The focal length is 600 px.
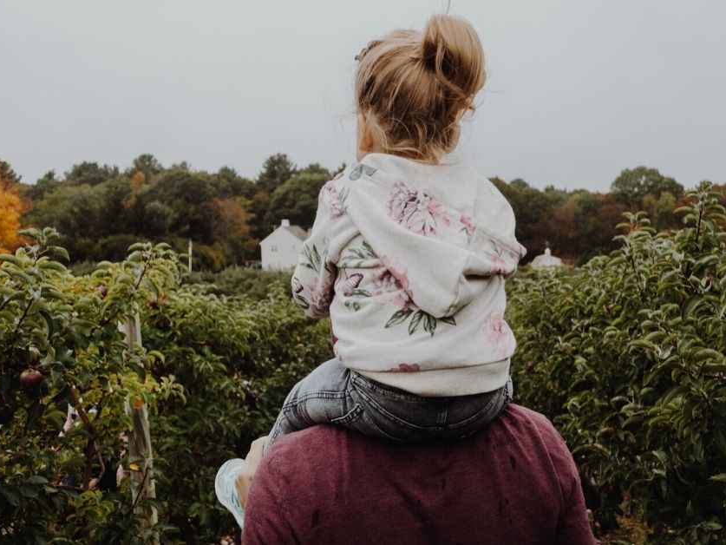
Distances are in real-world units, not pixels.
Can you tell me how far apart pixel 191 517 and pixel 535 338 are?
7.68 ft

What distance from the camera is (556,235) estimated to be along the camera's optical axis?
4718 cm

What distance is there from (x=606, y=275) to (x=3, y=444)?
113 inches

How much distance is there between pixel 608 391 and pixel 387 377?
228 centimetres

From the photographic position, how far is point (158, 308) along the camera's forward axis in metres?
3.53

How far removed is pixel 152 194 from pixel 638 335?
58516 mm

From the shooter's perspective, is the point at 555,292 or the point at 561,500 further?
the point at 555,292

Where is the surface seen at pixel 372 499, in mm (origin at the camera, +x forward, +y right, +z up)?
(1033, 17, -389)

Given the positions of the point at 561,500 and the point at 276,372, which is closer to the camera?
the point at 561,500

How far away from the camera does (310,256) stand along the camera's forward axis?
1.22m

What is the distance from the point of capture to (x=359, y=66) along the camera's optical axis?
4.05 ft

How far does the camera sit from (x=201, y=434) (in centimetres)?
370

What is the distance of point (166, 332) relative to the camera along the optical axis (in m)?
3.67

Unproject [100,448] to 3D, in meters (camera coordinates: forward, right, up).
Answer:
(2.77, -1.17, -0.78)

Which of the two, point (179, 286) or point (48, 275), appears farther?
point (179, 286)

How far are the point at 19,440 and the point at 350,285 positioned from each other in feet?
6.04

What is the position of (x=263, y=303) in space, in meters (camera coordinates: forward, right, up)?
(5.19, -0.84, -0.26)

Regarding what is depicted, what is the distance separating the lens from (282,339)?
5021mm

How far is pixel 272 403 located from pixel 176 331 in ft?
3.38

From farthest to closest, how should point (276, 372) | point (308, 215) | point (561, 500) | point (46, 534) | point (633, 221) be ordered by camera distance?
point (308, 215) > point (276, 372) > point (633, 221) > point (46, 534) > point (561, 500)

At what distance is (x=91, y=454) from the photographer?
261 cm

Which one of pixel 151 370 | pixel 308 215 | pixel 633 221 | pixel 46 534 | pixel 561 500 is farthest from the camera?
pixel 308 215

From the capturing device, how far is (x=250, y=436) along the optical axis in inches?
157
